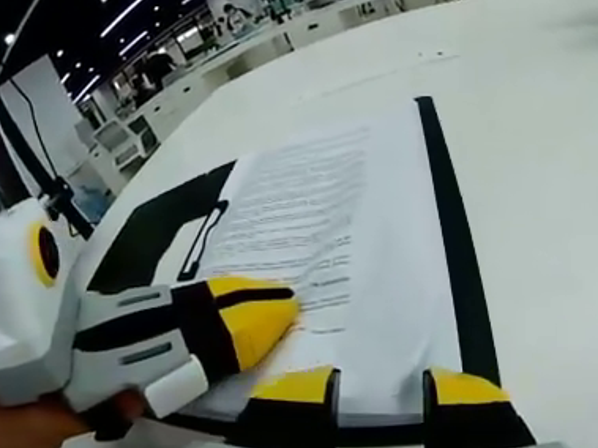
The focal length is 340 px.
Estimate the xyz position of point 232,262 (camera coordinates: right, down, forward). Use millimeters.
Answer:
(-50, 28, 244)

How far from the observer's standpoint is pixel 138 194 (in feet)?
1.95

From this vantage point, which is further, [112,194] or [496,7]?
[112,194]

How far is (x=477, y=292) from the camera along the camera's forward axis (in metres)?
0.14

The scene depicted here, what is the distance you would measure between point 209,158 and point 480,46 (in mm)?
439

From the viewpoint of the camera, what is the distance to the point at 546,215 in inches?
5.85

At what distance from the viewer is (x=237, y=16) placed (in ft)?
16.62

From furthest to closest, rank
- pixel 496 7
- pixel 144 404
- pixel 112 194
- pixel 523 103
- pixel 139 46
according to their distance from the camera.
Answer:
pixel 139 46 → pixel 112 194 → pixel 496 7 → pixel 523 103 → pixel 144 404

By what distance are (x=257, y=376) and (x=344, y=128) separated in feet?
0.81

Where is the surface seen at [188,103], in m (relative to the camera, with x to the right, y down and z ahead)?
(-0.942, -0.966, 2.512)

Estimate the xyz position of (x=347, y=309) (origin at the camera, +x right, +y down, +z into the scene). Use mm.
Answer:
(23, 42, 159)

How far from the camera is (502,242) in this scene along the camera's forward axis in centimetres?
15.3

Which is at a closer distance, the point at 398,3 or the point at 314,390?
the point at 314,390

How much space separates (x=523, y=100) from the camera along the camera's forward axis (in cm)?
23.8

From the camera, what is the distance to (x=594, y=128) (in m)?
0.17

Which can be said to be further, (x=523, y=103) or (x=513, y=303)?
(x=523, y=103)

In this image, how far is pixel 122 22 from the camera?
15.237 ft

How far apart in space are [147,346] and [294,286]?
9.1 centimetres

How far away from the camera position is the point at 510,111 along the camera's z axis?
234 millimetres

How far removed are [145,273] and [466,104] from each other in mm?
369

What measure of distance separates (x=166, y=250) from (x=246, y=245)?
0.14 meters

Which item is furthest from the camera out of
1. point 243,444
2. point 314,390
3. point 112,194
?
point 112,194

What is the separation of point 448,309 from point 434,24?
67.7cm
